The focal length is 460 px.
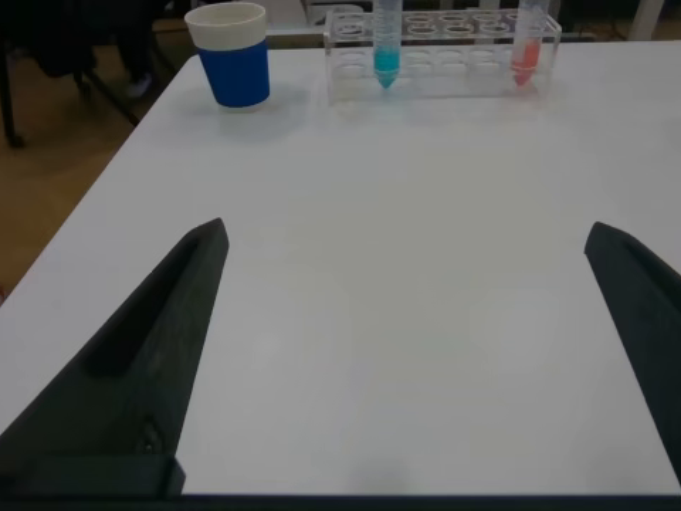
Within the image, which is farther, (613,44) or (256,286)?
(613,44)

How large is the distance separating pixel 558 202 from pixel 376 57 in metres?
0.243

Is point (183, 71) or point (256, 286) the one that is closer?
point (256, 286)

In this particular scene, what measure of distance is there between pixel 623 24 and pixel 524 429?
11.130 feet

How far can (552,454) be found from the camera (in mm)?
214

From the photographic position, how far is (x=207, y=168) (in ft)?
1.372

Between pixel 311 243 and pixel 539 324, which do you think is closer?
pixel 539 324

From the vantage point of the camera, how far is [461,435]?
8.89 inches

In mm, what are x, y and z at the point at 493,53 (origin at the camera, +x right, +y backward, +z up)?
(173, -503, 228)

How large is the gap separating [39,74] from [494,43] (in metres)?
2.765

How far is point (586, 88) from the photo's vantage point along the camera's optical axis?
49.8 cm

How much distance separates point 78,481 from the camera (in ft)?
0.230

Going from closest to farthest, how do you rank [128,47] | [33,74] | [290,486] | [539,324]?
[290,486] → [539,324] → [128,47] → [33,74]

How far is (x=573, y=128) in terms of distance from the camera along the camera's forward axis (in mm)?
434

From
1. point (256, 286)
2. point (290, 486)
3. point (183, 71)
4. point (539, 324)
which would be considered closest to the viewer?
point (290, 486)

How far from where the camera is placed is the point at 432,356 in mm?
260

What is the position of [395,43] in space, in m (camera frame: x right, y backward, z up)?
(0.057, -0.462, 0.216)

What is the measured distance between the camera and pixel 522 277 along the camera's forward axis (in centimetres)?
29.9

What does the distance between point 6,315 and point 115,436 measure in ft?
0.949

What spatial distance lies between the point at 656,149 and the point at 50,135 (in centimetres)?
226.8

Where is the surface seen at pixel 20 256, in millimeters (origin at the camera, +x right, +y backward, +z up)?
(-978, -1466, -2)

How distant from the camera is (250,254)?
13.07 inches

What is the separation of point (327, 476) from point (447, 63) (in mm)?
440
